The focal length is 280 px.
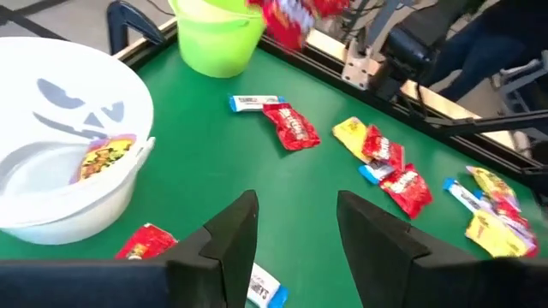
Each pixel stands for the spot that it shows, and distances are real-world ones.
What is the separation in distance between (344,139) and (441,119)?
23.6cm

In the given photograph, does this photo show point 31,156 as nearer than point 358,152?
Yes

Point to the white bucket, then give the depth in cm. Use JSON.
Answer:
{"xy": [59, 138], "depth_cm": 28.2}

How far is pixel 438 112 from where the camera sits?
0.573 meters

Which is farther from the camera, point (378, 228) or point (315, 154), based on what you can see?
point (315, 154)

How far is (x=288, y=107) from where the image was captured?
0.436 meters

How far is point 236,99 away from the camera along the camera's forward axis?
0.410m

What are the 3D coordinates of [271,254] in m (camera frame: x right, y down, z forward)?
(-0.004, 0.106, 0.299)

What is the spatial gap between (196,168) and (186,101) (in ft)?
0.367

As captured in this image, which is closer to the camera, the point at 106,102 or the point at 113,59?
the point at 113,59

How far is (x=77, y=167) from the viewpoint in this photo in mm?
280

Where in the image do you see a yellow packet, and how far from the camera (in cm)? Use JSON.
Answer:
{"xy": [104, 159], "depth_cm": 26.1}

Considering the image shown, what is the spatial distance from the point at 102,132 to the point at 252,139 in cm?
17.8

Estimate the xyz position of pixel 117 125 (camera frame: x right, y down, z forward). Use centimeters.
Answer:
(-15.7, -3.1, 27.4)

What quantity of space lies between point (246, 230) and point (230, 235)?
0.040 ft

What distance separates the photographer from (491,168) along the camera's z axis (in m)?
0.545

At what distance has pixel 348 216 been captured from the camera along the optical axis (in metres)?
0.093

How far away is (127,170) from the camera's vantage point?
19.0 cm

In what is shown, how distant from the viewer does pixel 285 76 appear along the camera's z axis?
0.500 metres
